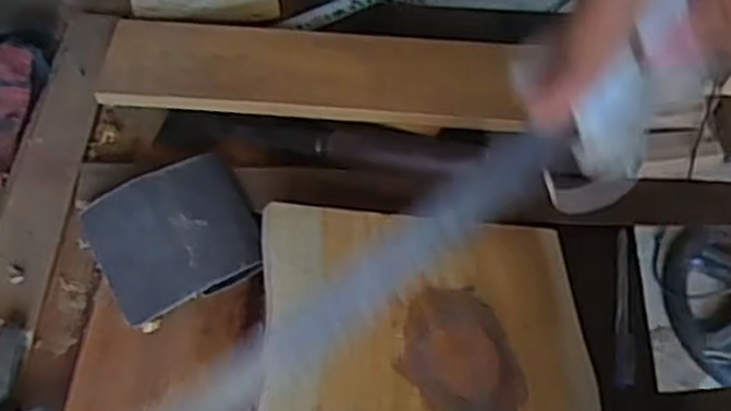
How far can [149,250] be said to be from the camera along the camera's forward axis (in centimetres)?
56.4

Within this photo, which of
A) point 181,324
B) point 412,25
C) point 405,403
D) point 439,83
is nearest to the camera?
point 405,403

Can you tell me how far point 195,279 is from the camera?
0.556 metres

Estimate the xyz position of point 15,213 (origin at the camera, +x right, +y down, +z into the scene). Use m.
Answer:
(-0.262, 0.006, 0.585)

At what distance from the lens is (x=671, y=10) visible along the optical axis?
0.708 ft

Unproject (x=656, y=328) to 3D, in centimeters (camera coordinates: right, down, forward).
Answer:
(52.4, 22.3, 146.7)

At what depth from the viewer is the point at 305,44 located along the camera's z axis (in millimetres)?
663

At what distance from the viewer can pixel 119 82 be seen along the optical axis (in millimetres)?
630

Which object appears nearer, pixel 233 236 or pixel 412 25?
pixel 233 236

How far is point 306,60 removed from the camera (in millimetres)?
649

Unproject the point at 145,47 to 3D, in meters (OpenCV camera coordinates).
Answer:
(-0.181, -0.130, 0.649)

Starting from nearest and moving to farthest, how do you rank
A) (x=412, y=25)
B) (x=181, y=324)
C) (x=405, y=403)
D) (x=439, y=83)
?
(x=405, y=403) → (x=181, y=324) → (x=439, y=83) → (x=412, y=25)

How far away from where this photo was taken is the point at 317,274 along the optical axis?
0.523 meters

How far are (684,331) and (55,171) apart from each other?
1.216 m

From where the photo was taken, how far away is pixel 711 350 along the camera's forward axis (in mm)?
1430

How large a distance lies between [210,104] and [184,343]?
194 mm

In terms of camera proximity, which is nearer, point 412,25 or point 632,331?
point 632,331

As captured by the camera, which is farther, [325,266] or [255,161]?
[255,161]

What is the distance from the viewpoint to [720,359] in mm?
1424

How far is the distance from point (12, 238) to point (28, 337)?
0.263 feet

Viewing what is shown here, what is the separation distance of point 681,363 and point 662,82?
1.331 m

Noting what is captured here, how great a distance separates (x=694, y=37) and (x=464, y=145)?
399 mm

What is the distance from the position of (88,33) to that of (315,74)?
0.212 metres
